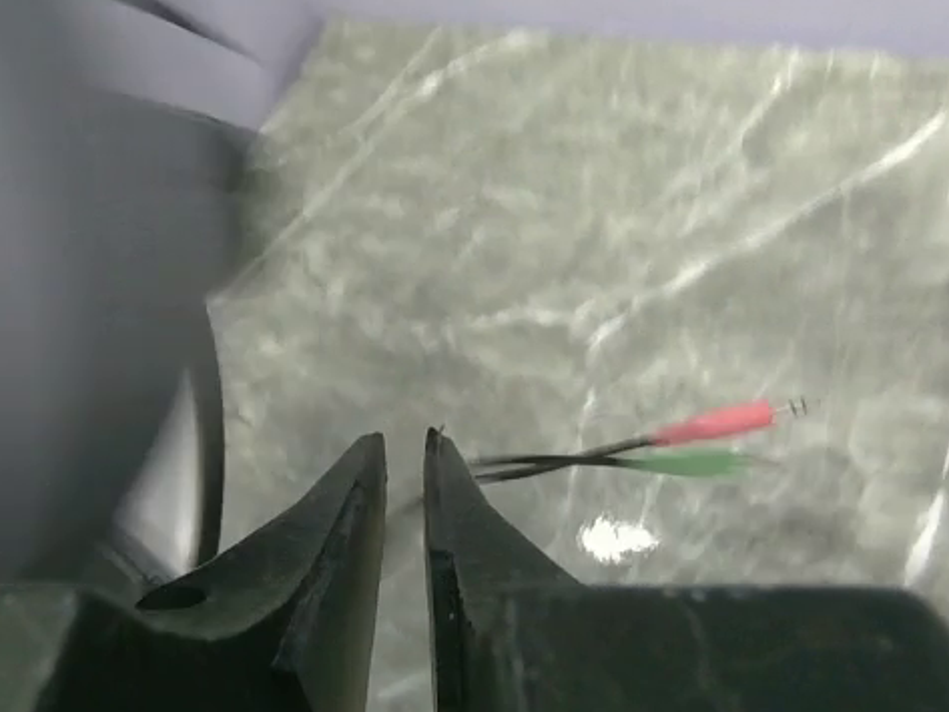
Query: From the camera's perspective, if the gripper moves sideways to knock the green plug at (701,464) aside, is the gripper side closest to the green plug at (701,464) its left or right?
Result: right
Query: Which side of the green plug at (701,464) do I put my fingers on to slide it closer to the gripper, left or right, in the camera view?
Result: right
